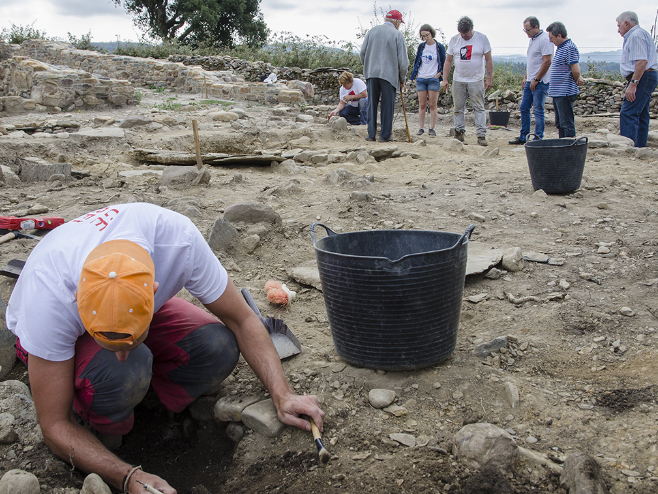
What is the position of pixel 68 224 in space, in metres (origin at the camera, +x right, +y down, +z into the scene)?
(-0.97, -0.08, 2.02)

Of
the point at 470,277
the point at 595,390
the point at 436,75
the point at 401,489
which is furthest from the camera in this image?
the point at 436,75

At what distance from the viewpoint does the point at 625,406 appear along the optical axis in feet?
6.68

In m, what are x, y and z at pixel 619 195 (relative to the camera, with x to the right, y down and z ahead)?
(2.46, -0.44, 4.65)

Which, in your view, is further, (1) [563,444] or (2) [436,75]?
(2) [436,75]

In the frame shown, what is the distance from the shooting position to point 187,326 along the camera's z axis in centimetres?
227

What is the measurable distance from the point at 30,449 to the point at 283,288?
147cm

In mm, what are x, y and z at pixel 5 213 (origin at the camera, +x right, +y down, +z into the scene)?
(-2536, -267, 4255)

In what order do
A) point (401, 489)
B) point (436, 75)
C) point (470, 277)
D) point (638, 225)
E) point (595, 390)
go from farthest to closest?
point (436, 75), point (638, 225), point (470, 277), point (595, 390), point (401, 489)

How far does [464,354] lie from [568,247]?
1567mm

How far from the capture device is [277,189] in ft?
15.8

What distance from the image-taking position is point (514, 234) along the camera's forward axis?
388 cm

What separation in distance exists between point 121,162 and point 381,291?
15.1ft

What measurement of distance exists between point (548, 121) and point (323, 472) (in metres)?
10.5

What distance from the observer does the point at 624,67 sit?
228 inches

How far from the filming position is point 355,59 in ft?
49.8

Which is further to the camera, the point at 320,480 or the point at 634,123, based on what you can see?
the point at 634,123

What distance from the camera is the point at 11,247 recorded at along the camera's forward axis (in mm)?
3446

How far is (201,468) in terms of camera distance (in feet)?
7.37

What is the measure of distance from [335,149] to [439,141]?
1729 mm

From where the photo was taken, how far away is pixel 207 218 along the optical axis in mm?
4067

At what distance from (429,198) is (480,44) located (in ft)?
11.5

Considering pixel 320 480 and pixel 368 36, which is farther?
pixel 368 36
